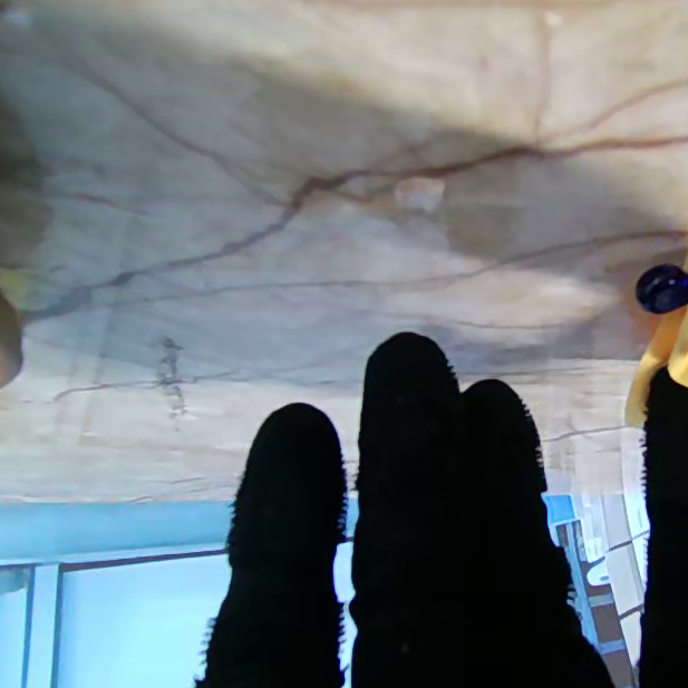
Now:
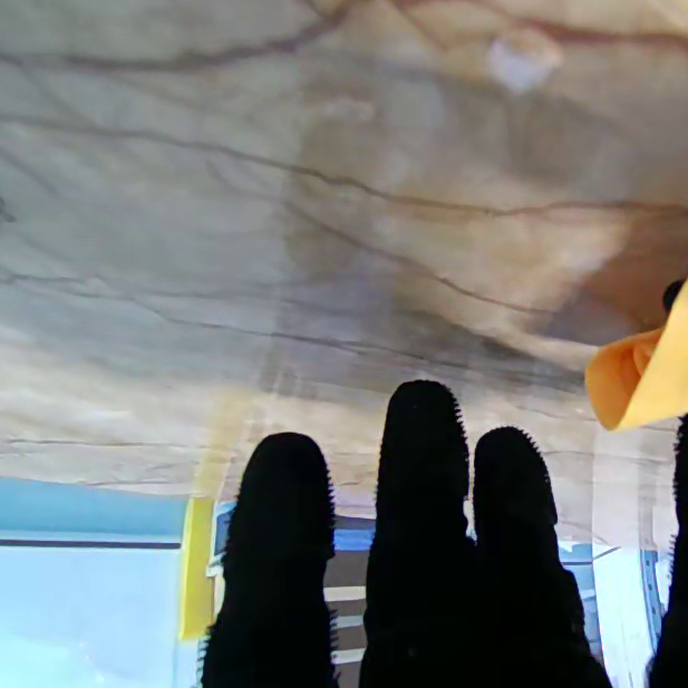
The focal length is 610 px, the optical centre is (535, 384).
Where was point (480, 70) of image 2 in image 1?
[397, 206]
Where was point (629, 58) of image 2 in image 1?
[489, 171]
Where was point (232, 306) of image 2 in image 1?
[330, 368]
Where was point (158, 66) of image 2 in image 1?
[217, 255]
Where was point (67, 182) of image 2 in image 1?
[199, 322]
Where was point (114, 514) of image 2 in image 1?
hidden
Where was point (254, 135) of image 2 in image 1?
[287, 273]
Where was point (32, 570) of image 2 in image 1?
hidden
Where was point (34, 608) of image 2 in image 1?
hidden
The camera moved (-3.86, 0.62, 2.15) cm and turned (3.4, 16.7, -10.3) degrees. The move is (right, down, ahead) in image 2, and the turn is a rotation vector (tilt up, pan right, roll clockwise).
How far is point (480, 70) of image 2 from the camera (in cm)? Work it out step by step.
Same point in image 1: (397, 206)
Lens distortion: small
Without the rotation = (397, 206) rotated by (-3.4, -16.7, 10.3) degrees = (232, 187)
Shift in x = 232 - 480 = -248 px
Pixels from centre = 232 - 535 = -303 px
Depth = (focal length * move right - pixels from centre * move ahead) / shift = (610 * (-3.86) - (-303) * 2.15) / (-248) = (-2354.6 - (-651.45)) / (-248) = -1703.15 / (-248) = 6.9 cm
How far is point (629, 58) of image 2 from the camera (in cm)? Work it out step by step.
Same point in image 1: (489, 171)
Lens distortion: small
Without the rotation = (489, 171) rotated by (-3.4, -16.7, 10.3) degrees = (343, 179)
Shift in x = 343 - 629 = -286 px
Pixels from centre = 343 - 535 = -192 px
Depth = (focal length * move right - pixels from centre * move ahead) / shift = (610 * (-3.86) - (-192) * 2.15) / (-286) = (-2354.6 - (-412.8)) / (-286) = -1941.8 / (-286) = 6.8 cm
